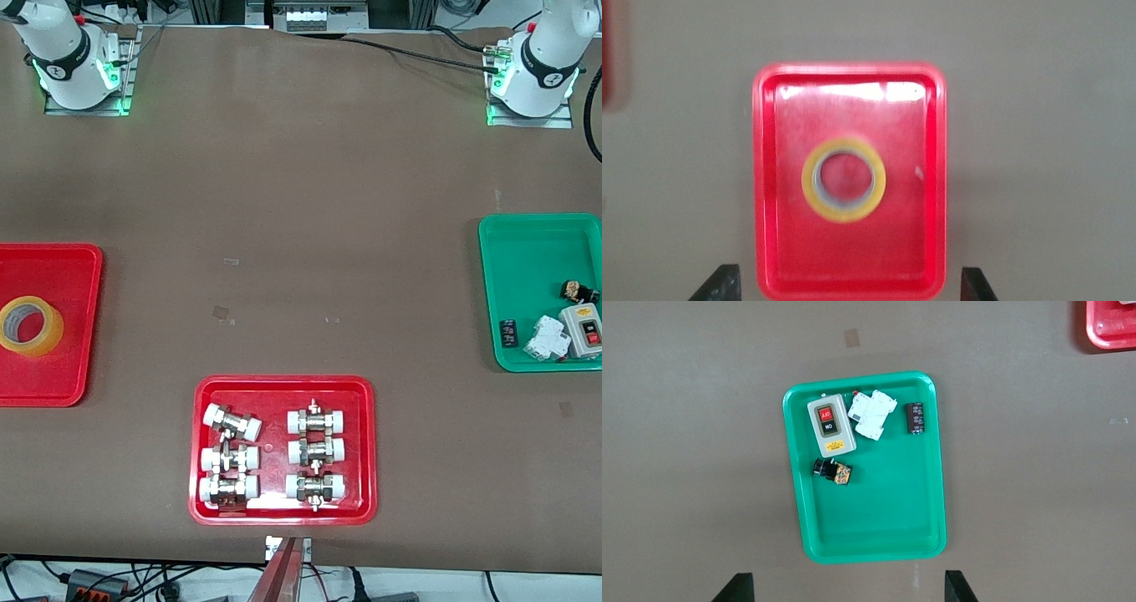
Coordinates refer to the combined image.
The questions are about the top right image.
[INFO] the tape at (811, 187) left-right relation to gripper: Left.
[INFO] the tray at (847, 264) distance from fingertips: 411 mm.
[INFO] approach-axis distance from the fingertips to the tape at (811, 187): 333 mm.
